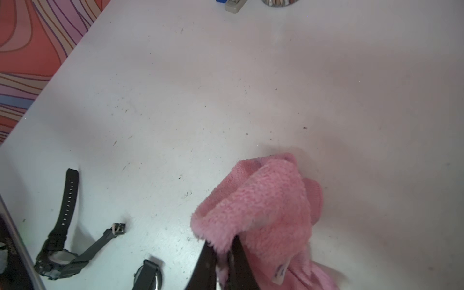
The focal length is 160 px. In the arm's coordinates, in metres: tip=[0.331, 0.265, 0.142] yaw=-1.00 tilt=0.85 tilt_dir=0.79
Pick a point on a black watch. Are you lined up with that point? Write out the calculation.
Black watch: at (58, 264)
Spot straight below the gripper: (225, 237)
Offset right in the picture ~ -0.271 m
Offset up in the picture ~ -0.055 m
Picture right, in the arm's axes = (cos(yaw), sin(yaw)) = (cos(-1.00), sin(-1.00)) = (0.540, -0.841)
Picture up, in the arm's axes = (-sin(yaw), cos(yaw)) = (0.841, 0.540)
Move = offset right * picture right + offset up * picture up = -0.271 * (0.540, -0.841) + (-0.055) * (0.841, 0.540) = (-0.193, 0.198) m
New position = tip + move = (0.331, 0.265) + (-0.193, 0.198) = (0.138, 0.463) m
Distance to move = sqrt((-0.193)**2 + 0.198**2) = 0.277 m
Lined up (within 0.02 m)? 0.277 >= 0.02, so no
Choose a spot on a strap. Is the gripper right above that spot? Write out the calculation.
Strap: at (57, 237)
Spot straight below the gripper: (225, 237)
Offset right in the picture ~ -0.299 m
Offset up in the picture ~ -0.025 m
Picture right, in the arm's axes = (cos(yaw), sin(yaw)) = (cos(-1.00), sin(-1.00)) = (0.540, -0.841)
Picture up, in the arm's axes = (-sin(yaw), cos(yaw)) = (0.841, 0.540)
Move = offset right * picture right + offset up * picture up = -0.299 * (0.540, -0.841) + (-0.025) * (0.841, 0.540) = (-0.182, 0.238) m
New position = tip + move = (0.331, 0.265) + (-0.182, 0.238) = (0.149, 0.503) m
Distance to move = sqrt((-0.182)**2 + 0.238**2) = 0.300 m
Lined up (within 0.02 m)? 0.300 >= 0.02, so no
